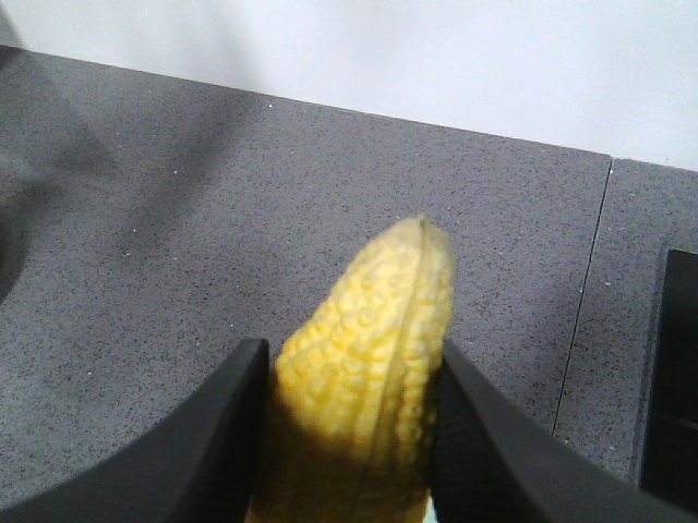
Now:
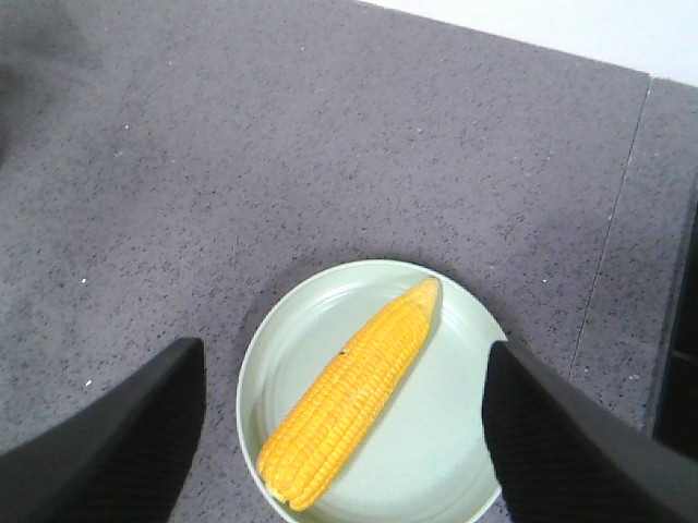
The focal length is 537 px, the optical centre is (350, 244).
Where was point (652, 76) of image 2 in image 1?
[613, 157]
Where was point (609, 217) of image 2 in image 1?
[580, 290]
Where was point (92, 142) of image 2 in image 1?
[103, 245]
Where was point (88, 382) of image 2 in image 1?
hidden
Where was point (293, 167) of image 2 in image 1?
[283, 257]
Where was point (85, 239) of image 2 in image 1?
[92, 334]
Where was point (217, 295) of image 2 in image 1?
hidden
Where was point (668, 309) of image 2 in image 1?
[644, 377]
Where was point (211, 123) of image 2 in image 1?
[209, 222]
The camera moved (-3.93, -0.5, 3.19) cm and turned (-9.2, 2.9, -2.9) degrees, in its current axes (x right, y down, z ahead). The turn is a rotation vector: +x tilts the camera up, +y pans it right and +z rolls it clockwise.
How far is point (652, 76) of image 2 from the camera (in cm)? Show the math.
Same point in image 1: (613, 157)
Lens distortion: small
Without the rotation = (613, 157) rotated by (9.2, -2.9, 2.9) degrees = (595, 82)
Shift in x = 595 - 652 = -57 px
Pixels from centre = 595 - 350 = 245 px
Depth = (focal length · move right - pixels from centre · move ahead) / shift = (537 · (-3.93) - 245 · 3.19) / (-57) = (-2110.41 - 781.55) / (-57) = -2891.96 / (-57) = 50.7 cm
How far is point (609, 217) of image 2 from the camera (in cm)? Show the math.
Same point in image 1: (580, 290)
Lens distortion: small
Without the rotation = (580, 290) rotated by (9.2, -2.9, 2.9) degrees = (548, 214)
Shift in x = 548 - 609 = -61 px
Pixels from centre = 548 - 350 = 198 px
Depth = (focal length · move right - pixels from centre · move ahead) / shift = (537 · (-3.93) - 198 · 3.19) / (-61) = (-2110.41 - 631.62) / (-61) = -2742.03 / (-61) = 45.0 cm
